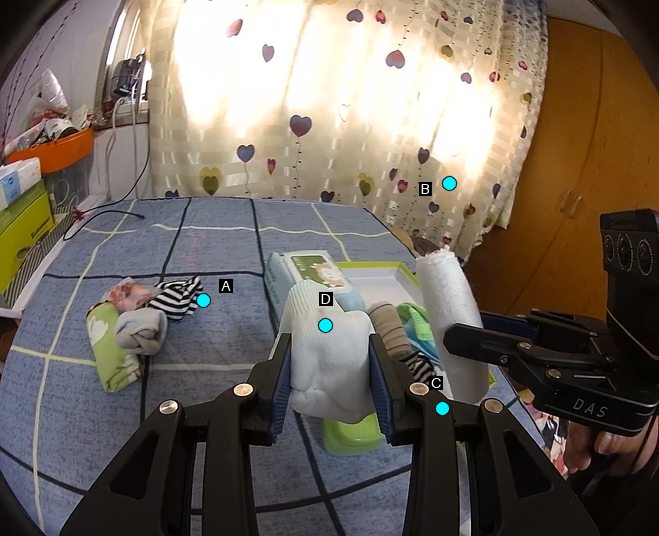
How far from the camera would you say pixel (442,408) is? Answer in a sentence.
I'd say 6.6 centimeters.
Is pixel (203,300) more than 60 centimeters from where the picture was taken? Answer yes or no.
no
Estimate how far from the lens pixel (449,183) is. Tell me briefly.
Close to 86.7 centimeters.
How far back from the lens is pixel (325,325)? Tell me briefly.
10.8 centimeters, roughly.
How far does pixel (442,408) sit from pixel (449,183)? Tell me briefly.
Roughly 100.2 centimeters in a straight line.
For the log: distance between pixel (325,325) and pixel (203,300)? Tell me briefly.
Just about 27.6 centimeters.
